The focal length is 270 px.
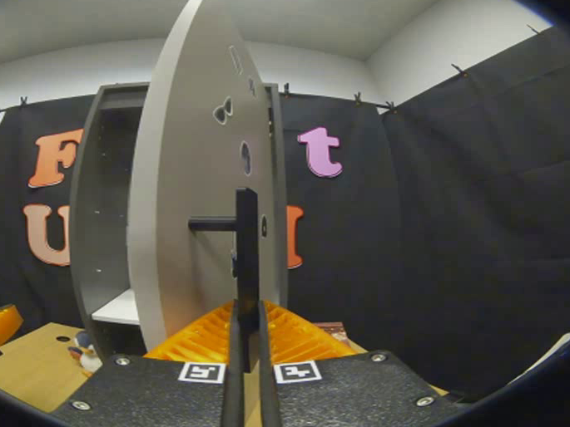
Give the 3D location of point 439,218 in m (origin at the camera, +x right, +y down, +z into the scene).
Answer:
(0.710, 0.032, 1.062)

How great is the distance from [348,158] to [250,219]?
3.860 feet

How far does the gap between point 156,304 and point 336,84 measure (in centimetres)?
248.8

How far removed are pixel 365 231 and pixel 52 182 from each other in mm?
1336

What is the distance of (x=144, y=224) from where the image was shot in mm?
100

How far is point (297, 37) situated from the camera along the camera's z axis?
75.26 inches

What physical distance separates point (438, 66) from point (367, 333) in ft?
6.89

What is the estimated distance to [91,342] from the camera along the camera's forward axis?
0.40m

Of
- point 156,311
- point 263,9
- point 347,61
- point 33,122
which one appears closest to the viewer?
point 156,311

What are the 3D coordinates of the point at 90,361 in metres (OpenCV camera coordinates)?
(-0.482, 0.460, 0.446)

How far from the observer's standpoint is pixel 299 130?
116.8cm

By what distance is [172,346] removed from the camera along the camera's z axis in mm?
84

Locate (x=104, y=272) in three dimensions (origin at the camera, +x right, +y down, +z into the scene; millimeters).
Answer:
(-426, 172, 515)

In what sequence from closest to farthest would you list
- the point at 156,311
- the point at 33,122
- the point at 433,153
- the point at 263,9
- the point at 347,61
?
1. the point at 156,311
2. the point at 33,122
3. the point at 433,153
4. the point at 263,9
5. the point at 347,61

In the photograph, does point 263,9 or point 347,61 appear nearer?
point 263,9

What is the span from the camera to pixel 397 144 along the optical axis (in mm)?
1272

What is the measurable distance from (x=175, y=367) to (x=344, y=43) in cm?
278.2

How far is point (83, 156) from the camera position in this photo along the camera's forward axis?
39.4cm

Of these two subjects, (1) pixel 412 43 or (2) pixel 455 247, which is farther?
(1) pixel 412 43

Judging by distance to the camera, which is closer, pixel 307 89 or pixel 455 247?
pixel 455 247

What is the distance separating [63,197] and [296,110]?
1.09 m

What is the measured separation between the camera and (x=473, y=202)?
3.008 ft

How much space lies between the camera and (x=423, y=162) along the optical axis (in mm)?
1144
